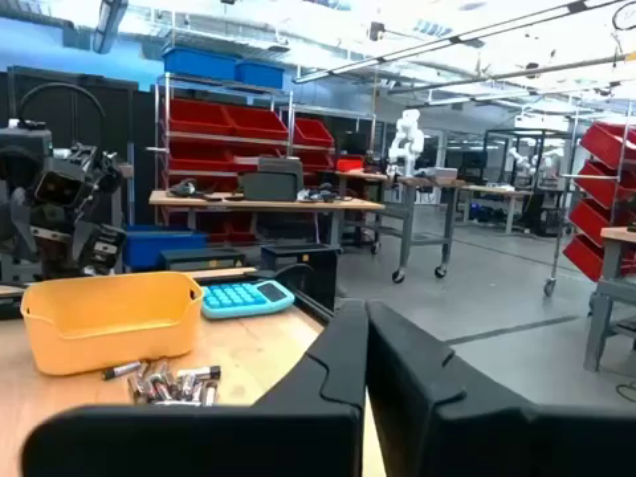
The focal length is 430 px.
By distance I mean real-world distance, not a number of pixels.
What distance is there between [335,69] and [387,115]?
83.2cm

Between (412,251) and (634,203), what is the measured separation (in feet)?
7.630

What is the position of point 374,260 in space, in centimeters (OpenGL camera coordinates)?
(55.9, -21.5, -424.5)

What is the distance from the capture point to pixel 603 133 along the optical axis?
8.475 feet

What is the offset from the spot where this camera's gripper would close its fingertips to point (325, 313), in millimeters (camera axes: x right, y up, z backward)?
(1, -97, -555)

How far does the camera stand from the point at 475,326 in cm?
278.2

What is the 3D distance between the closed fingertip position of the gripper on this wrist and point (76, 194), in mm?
519

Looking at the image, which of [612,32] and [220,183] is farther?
[612,32]

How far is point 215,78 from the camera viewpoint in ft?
11.438

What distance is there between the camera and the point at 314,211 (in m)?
3.043

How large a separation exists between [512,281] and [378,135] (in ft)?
7.332

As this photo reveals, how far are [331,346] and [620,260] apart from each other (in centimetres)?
270.0

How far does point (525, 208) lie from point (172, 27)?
14.669 feet

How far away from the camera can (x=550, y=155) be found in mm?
5158

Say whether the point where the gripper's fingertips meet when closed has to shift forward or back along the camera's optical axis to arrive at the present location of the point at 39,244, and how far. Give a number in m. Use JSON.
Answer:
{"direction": "forward", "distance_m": 0.383}

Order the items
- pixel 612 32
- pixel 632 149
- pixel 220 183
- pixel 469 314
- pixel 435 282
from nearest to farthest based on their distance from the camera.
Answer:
pixel 632 149
pixel 469 314
pixel 220 183
pixel 435 282
pixel 612 32

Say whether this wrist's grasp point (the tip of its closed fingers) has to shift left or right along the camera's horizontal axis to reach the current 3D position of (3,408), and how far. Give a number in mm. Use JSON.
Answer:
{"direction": "left", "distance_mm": 309}

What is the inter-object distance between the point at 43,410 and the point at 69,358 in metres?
0.063

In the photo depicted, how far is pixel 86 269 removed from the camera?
58.0cm

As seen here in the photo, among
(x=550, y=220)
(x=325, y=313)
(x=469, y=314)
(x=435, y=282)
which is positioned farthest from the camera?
(x=550, y=220)

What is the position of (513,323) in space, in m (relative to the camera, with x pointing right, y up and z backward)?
(1.310, -0.571, -2.850)

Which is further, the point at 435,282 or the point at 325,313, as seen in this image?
the point at 435,282

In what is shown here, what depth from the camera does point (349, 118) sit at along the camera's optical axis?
477.4cm

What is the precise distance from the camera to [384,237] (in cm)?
498.1

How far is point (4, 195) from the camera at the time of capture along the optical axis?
0.469m

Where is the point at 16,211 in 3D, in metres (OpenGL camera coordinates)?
(-0.327, 0.030, -0.463)

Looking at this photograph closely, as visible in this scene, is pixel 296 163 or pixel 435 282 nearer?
pixel 296 163
